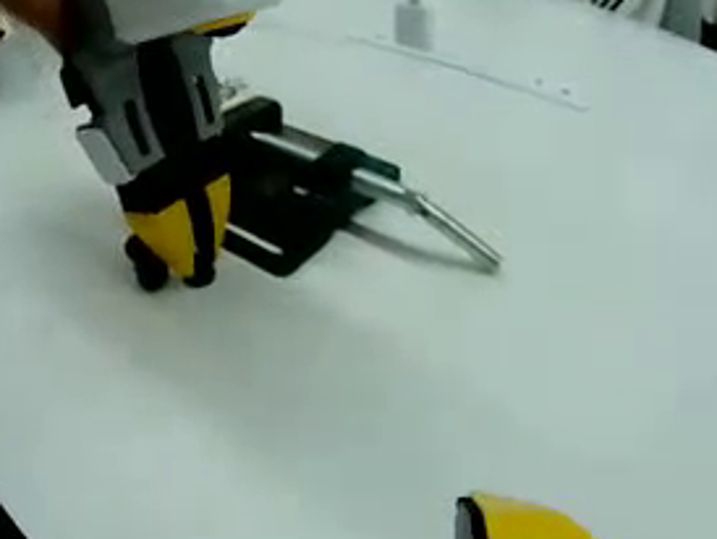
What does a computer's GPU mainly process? Graphics and parallel calculations
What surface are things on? They are on a smooth white tabletop.
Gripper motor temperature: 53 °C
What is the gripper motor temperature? The gripper motor temperature is 53 °C.
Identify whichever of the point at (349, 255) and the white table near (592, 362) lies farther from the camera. point at (349, 255)
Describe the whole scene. A black and yellow gripper with grey parts reaches down to a white tabletop beside a dark metal device with a silver rod and handle. Another yellow tip shows at the bottom edge, and a small grey object sits near the top. Most of the tabletop is bare.
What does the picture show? A robot gripper with yellow and black fingers is next to a dark vise-like device with a silver handle on a white table.
